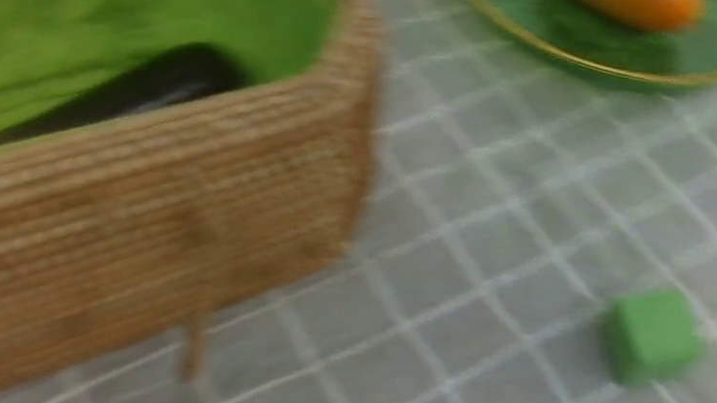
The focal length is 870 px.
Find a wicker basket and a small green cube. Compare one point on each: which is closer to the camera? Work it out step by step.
Wicker basket: pixel (53, 246), depth ≈ 32.5 cm
Small green cube: pixel (652, 328), depth ≈ 42.4 cm
Comparison: 32.5 < 42.4
Answer: wicker basket
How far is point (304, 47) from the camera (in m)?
0.45
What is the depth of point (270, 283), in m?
0.42
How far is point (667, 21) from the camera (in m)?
0.60
